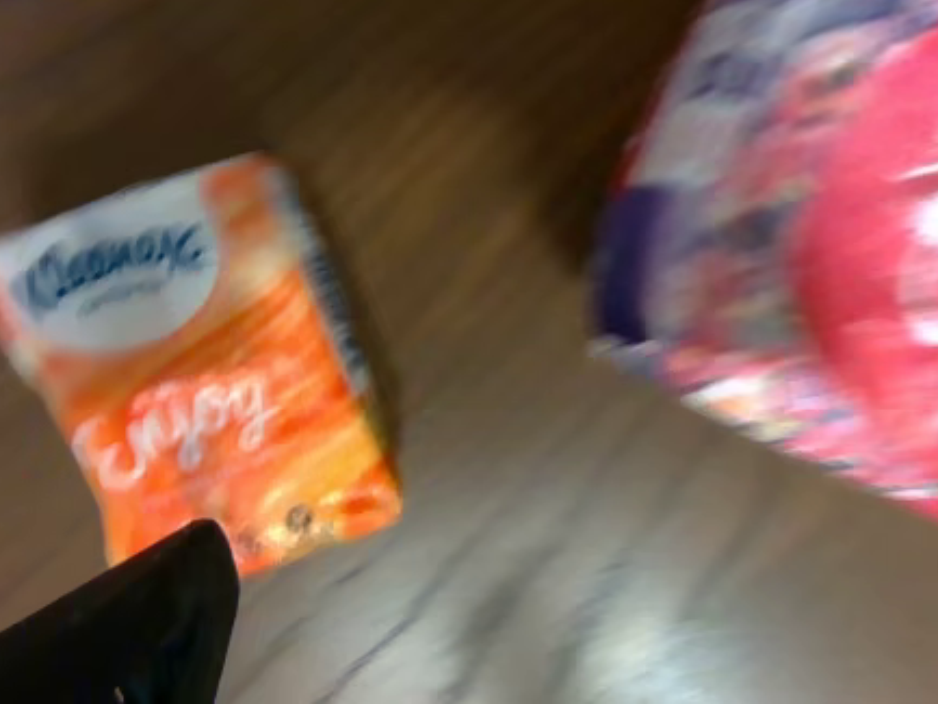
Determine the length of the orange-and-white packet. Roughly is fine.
It's 0.07 m long.
